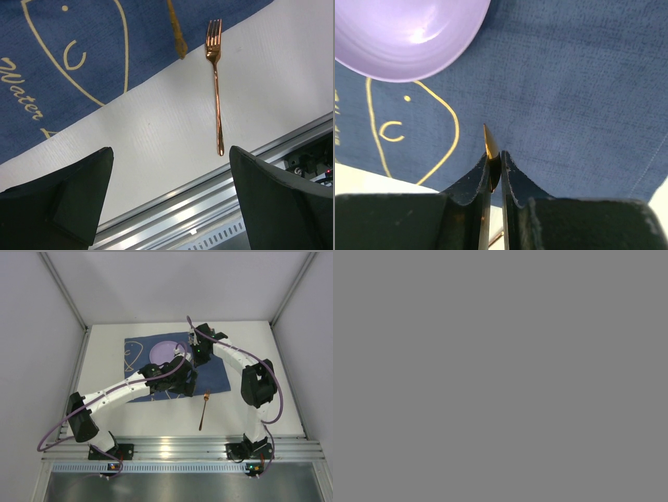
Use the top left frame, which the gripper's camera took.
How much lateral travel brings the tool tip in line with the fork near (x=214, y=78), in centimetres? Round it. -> That's 7 cm right.
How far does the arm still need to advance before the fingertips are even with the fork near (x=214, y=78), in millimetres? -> 179 mm from the fingertips.
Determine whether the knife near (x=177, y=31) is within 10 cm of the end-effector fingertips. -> no
